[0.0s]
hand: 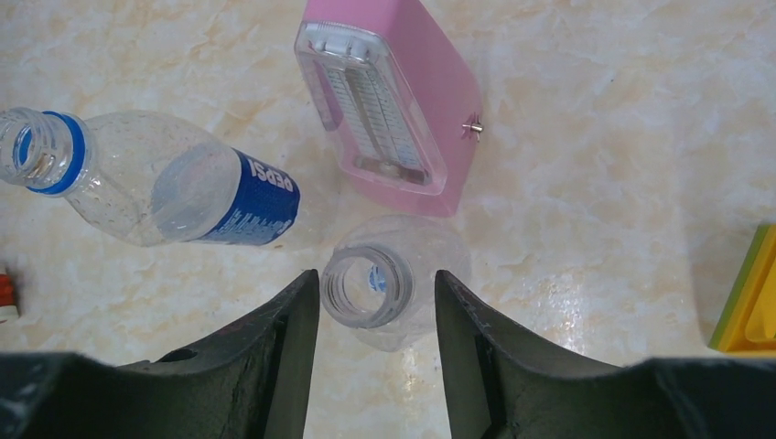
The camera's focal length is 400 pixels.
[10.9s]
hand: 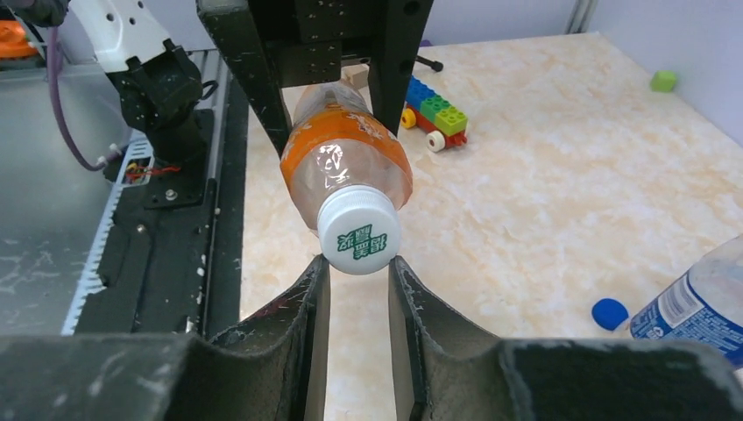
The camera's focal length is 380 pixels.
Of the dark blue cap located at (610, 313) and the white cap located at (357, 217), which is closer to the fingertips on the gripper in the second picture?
white cap
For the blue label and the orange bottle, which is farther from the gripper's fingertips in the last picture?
blue label
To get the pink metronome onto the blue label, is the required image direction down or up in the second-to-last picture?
down
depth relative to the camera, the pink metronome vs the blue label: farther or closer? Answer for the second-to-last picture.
closer
